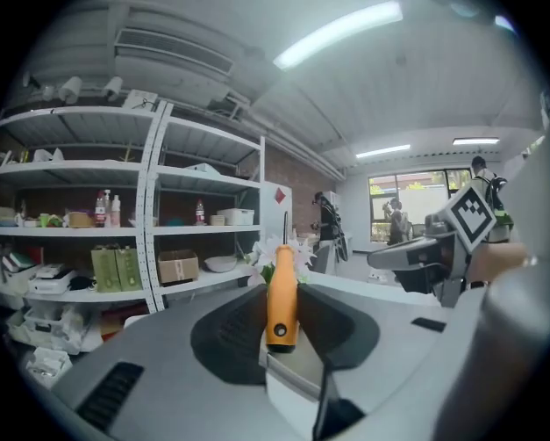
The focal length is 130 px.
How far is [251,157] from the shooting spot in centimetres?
202.7

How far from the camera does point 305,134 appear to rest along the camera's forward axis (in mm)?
2476

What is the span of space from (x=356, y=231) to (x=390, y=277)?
86.21 inches

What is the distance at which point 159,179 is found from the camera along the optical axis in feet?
2.887

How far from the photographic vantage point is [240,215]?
1.152 meters

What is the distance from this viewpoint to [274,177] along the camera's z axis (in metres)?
2.339

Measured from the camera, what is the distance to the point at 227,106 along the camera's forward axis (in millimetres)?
1490

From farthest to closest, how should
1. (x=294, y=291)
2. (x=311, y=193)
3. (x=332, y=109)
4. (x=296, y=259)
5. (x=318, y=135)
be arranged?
(x=311, y=193), (x=318, y=135), (x=332, y=109), (x=296, y=259), (x=294, y=291)

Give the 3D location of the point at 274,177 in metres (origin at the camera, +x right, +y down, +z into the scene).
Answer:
(-0.017, -0.773, 2.338)

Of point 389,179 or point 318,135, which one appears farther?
point 389,179

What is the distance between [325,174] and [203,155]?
341.1cm

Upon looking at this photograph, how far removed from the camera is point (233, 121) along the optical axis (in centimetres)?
157.4

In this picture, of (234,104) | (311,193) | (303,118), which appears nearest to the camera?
(234,104)

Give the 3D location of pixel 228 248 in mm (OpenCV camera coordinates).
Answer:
(-619, 368, 1695)

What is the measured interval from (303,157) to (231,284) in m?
2.762

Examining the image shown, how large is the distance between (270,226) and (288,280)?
1366mm

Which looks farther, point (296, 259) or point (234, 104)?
point (234, 104)

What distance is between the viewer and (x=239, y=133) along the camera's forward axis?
185.3cm

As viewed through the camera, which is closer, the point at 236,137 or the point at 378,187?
the point at 236,137

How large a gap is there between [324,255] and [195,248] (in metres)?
1.457

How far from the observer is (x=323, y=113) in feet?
5.728

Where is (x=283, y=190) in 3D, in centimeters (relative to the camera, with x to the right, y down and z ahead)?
(10.9, -37.9, 162.8)

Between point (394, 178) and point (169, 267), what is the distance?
5.306m
